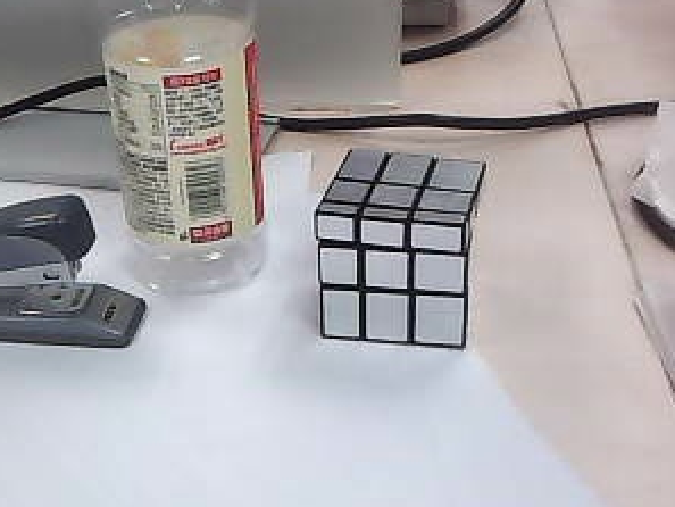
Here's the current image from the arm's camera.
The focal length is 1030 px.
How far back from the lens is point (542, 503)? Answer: Roughly 343 mm.
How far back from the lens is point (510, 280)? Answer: Roughly 459 mm.
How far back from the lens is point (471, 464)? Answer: Roughly 358 mm.
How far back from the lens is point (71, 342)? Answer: Roughly 418 mm.
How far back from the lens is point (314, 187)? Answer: Roughly 536 mm.
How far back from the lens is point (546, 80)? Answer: Roughly 655 mm.
